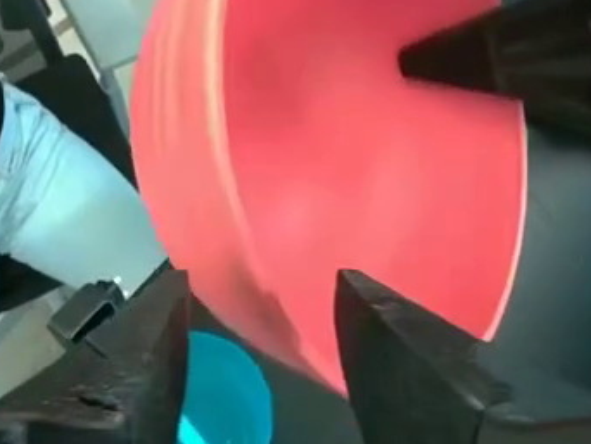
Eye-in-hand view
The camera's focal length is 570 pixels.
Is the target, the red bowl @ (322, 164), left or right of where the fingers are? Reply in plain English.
For alignment with the red bowl @ (322, 164), the direction of travel is right.
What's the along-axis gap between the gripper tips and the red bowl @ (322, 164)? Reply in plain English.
The fingertips would draw level with the red bowl @ (322, 164) after a forward move of 10.9 cm.
